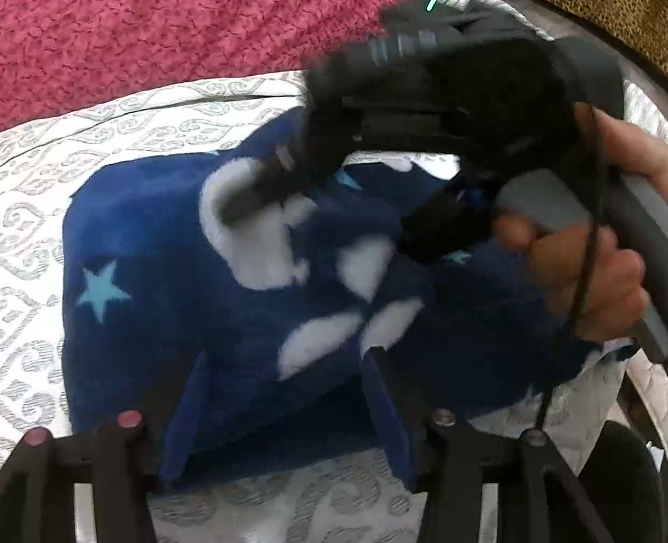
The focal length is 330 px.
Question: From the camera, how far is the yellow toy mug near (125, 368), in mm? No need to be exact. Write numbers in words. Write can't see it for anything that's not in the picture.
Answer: can't see it

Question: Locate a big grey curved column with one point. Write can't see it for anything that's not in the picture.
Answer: can't see it

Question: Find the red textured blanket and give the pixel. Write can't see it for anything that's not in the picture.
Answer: (111, 21)

